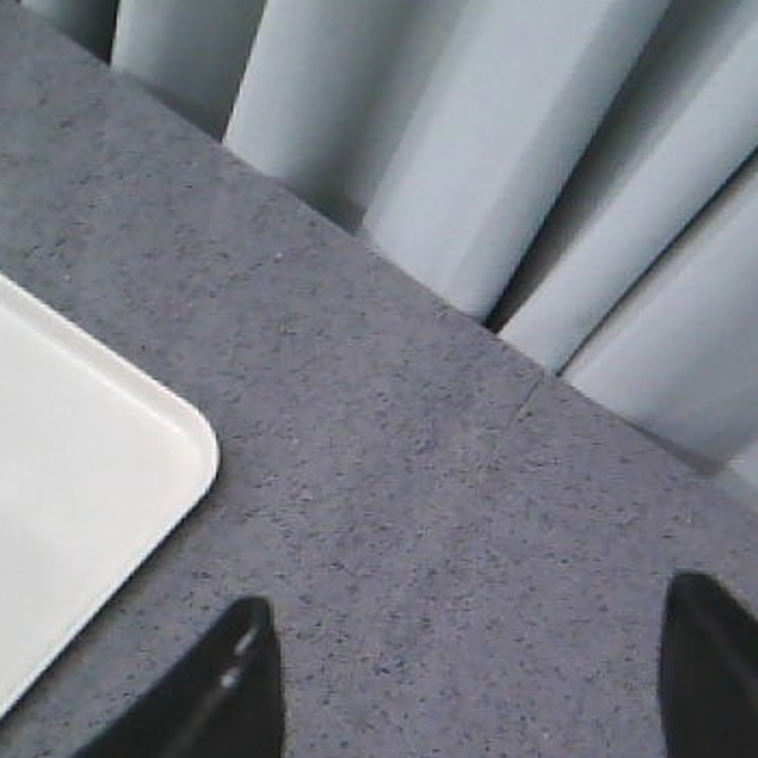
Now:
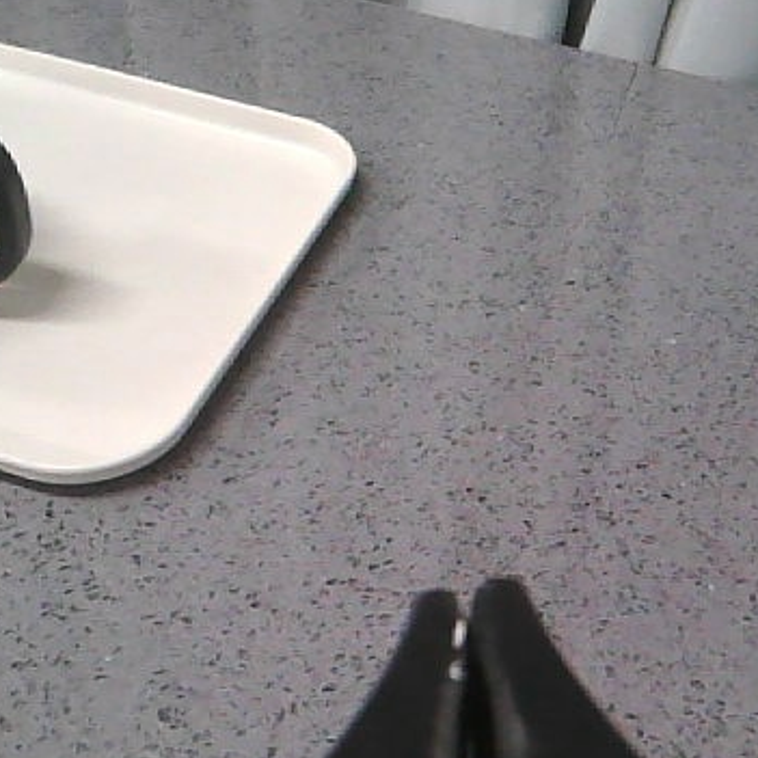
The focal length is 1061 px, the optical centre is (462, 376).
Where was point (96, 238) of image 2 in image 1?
out of view
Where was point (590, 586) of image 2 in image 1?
out of view
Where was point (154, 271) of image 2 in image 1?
out of view
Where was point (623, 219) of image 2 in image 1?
[446, 584]
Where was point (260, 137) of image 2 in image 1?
[144, 399]
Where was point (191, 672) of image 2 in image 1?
out of view
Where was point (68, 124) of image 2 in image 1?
out of view
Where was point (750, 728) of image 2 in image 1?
out of view
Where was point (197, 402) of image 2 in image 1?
out of view
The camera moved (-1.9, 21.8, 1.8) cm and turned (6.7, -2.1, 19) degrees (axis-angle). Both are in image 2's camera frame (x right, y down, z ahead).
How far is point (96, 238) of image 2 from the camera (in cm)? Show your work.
Match in image 1: out of view, so can't triangulate
Estimated depth ≈ 41.0 cm
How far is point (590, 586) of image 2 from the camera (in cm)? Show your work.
Match in image 1: out of view, so can't triangulate
Estimated depth ≈ 31.7 cm
